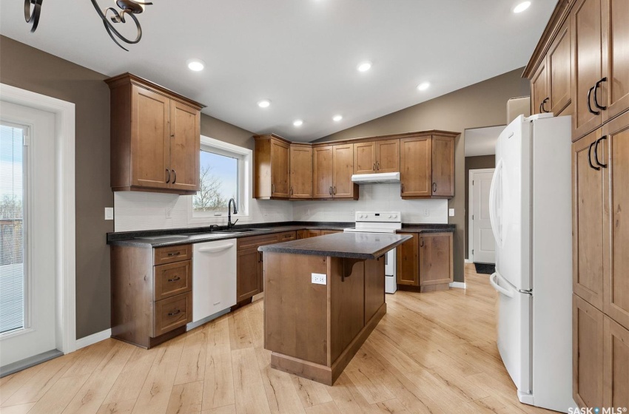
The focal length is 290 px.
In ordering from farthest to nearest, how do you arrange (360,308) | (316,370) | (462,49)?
(462,49), (360,308), (316,370)

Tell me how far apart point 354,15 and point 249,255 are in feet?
9.07

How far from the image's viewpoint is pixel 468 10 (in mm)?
2738

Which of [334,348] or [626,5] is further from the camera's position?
[334,348]

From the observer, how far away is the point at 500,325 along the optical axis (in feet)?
7.48

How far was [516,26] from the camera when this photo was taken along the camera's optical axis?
3.13 metres

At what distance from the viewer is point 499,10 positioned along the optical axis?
2.82 meters

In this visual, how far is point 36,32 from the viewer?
2143 mm

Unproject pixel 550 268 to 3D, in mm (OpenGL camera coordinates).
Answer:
(1401, -366, -1725)

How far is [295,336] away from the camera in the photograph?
6.93 feet

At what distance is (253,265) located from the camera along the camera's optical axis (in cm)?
366

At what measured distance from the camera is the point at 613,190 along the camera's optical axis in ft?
4.08

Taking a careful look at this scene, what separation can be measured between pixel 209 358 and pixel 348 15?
3132 millimetres

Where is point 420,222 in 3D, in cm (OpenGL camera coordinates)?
(172, -25, -471)

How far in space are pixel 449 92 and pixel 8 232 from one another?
5316mm

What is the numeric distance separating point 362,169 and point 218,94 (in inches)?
97.0

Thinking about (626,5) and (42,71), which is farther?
(42,71)

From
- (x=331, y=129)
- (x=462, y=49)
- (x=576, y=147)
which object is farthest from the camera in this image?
(x=331, y=129)

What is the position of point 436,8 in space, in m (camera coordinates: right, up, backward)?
(1.10, 1.80, -2.64)

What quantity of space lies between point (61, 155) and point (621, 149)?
3.54m

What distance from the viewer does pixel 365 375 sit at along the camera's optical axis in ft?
6.87

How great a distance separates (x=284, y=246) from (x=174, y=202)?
1.85 meters

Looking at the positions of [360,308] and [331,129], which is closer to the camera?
[360,308]
